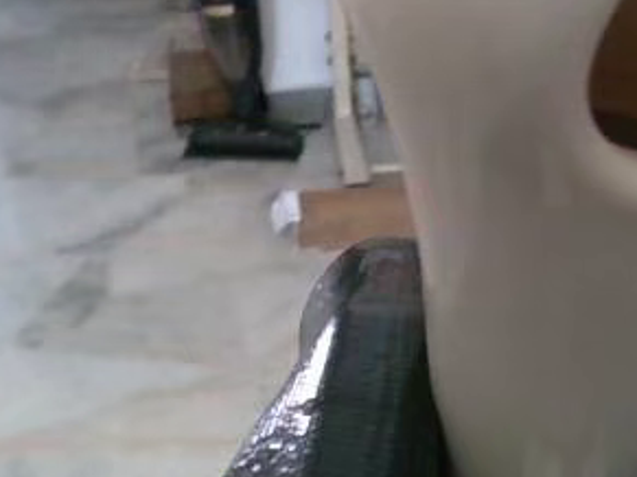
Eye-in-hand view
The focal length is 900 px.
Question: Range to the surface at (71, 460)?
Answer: 117.8 cm

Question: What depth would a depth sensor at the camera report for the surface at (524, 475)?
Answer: 6.4 cm

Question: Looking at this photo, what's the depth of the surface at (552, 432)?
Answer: 6.0 cm

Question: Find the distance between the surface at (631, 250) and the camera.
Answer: 5.3 cm

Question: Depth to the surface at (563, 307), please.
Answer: 5.4 cm

